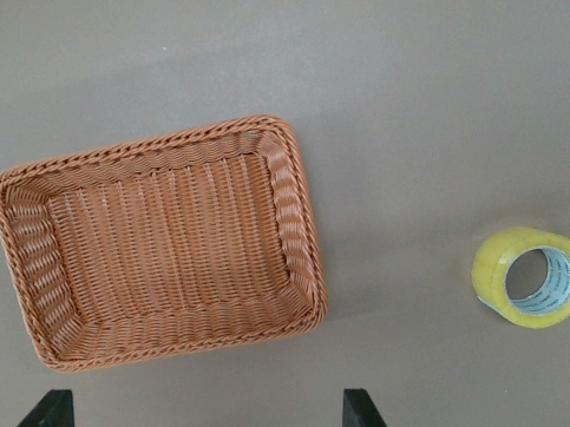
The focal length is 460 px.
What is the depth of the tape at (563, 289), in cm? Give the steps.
Real span ≈ 10.8 cm
Opposite edges: (517, 323), (542, 231)
Span in the image = √((542 - 517)² + (323 - 231)²) = 95 px
Distance = focal length × real span / span in the image = 460 × 10.8 / 95 = 52.3 cm
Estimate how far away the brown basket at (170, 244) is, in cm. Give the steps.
Real span ≈ 34.8 cm
Opposite edges: (13, 279), (312, 216)
Span in the image = √((312 - 13)² + (279 - 216)²) = 306 px
Distance = focal length × real span / span in the image = 460 × 34.8 / 306 = 52.3 cm
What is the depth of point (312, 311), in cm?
51.4
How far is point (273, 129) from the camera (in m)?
0.48
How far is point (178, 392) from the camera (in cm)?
59.7
